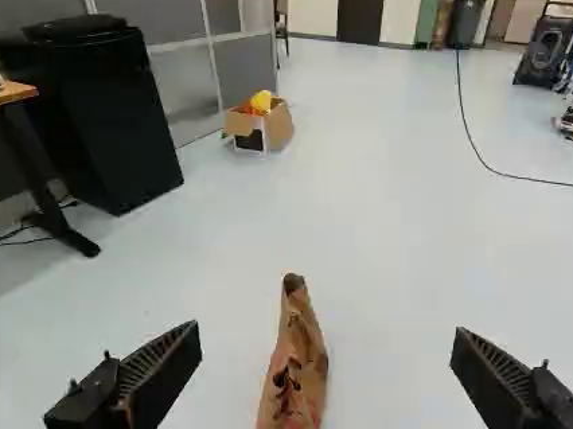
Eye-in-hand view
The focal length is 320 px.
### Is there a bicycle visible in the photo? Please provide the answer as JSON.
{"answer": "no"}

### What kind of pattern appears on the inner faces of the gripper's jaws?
Parallel ridges

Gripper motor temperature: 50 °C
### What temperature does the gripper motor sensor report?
The gripper motor sensor reports a temperature of 50 °C.

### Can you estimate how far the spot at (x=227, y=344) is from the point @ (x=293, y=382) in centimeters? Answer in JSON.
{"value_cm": 44.3}

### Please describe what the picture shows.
The picture shows a robotic gripper's two black jaws on either side of a crumpled brown object, with a pale floor extending into a room that contains a tall black cabinet-like object and an open box.

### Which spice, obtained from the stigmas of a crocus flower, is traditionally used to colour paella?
Saffron

